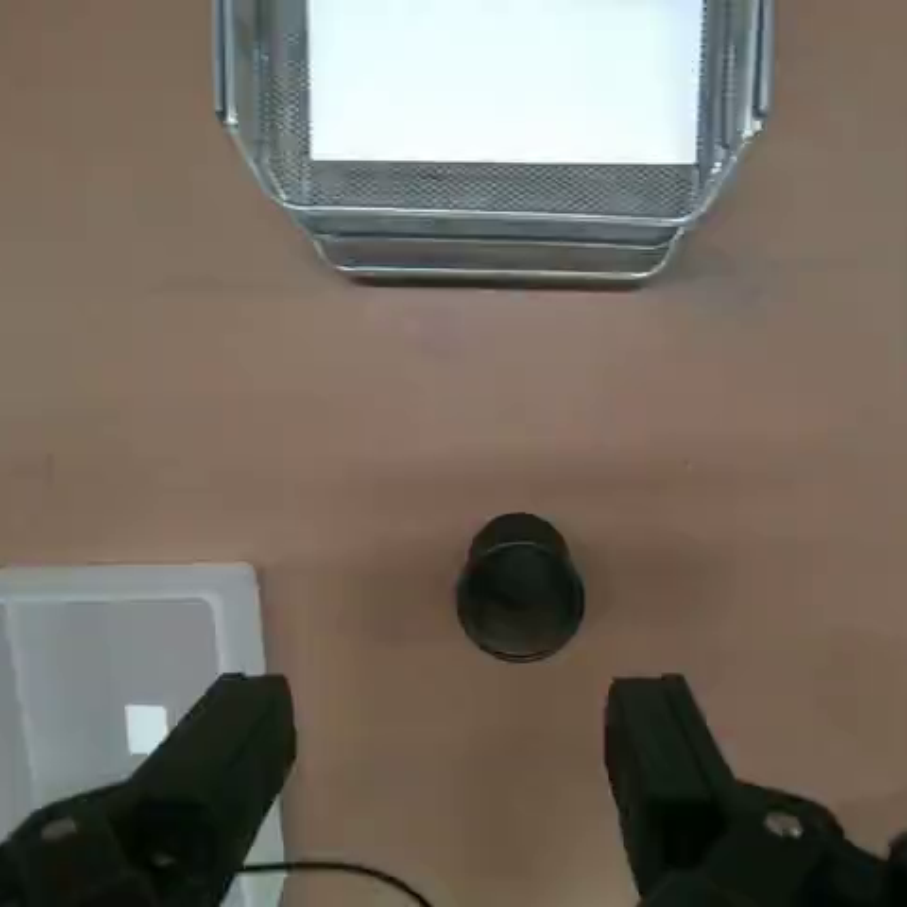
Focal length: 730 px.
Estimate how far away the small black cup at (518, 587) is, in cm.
50.4
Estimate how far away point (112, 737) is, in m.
0.63
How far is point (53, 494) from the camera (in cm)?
59.5
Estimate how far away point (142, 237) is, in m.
0.56
